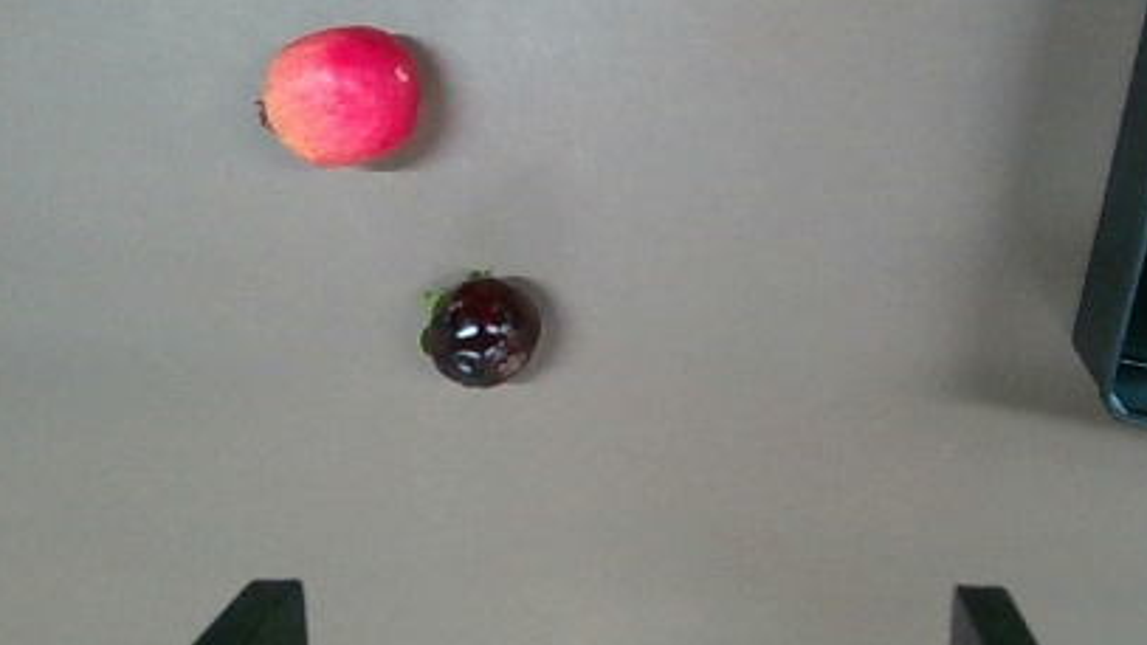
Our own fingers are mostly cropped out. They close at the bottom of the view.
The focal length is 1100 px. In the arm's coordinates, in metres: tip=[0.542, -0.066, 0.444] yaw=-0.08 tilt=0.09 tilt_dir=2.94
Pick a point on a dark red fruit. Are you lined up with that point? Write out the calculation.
Dark red fruit: pixel (483, 328)
Spot straight below the gripper: (755, 278)
Error right in the image ≈ -0.142 m
Error up in the image ≈ -0.020 m
Image right, in the arm's axes = (cos(yaw), sin(yaw)) = (cos(-0.08), sin(-0.08)) = (0.997, -0.080)
Image up, in the arm's axes = (-sin(yaw), cos(yaw)) = (0.080, 0.997)
Move = error right × image right + error up × image up = -0.142 × (0.997, -0.080) + (-0.020) × (0.080, 0.997) = (-0.143, -0.009) m
New position = tip + move = (0.542, -0.066) + (-0.143, -0.009) = (0.399, -0.075) m
Distance to move = √((-0.143)² + (-0.009)²) = 0.143 m
Lined up (within 0.02 m)? 0.143 ≥ 0.02, so no
